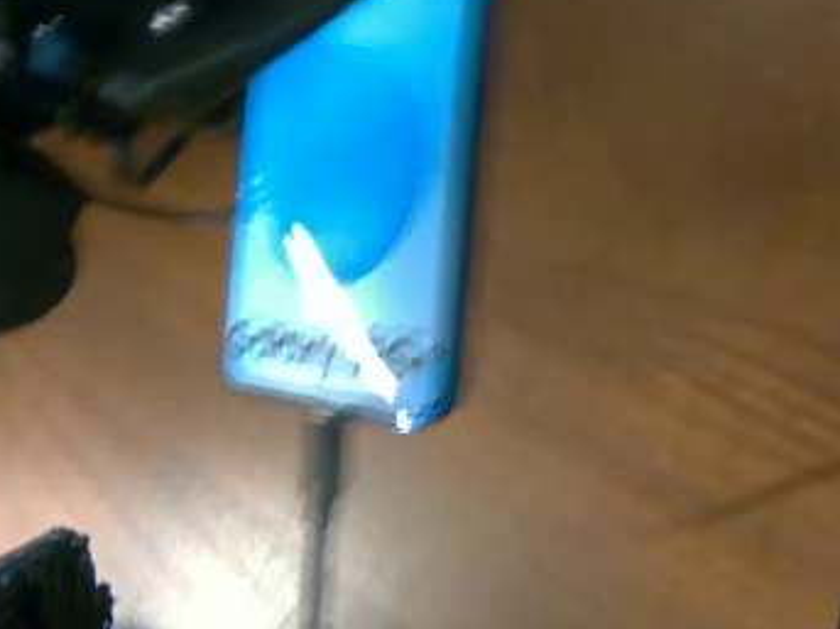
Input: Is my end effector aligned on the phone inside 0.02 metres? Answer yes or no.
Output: no
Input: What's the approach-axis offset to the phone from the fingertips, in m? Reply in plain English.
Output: 0.109 metres in the pointing direction.
